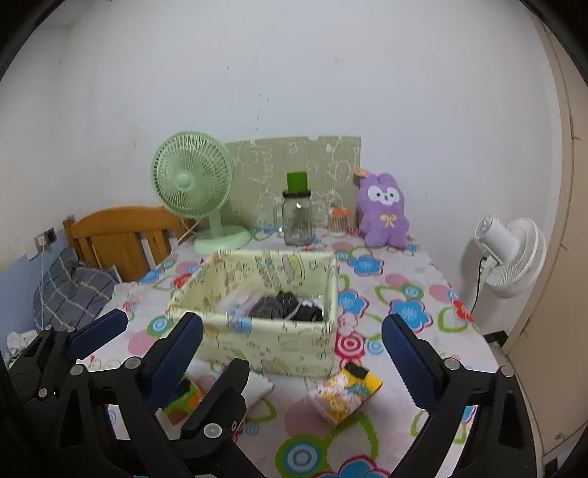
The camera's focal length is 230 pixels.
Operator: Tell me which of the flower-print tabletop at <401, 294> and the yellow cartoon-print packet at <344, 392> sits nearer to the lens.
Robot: yellow cartoon-print packet
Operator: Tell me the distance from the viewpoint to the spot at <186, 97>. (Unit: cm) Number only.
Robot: 55.3
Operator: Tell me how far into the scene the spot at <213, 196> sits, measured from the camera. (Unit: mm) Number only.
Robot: 492
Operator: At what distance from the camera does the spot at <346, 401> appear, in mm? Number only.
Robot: 192
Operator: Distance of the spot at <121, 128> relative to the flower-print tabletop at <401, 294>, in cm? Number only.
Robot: 106.4
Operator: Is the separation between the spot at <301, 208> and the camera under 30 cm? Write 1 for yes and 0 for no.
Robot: 0
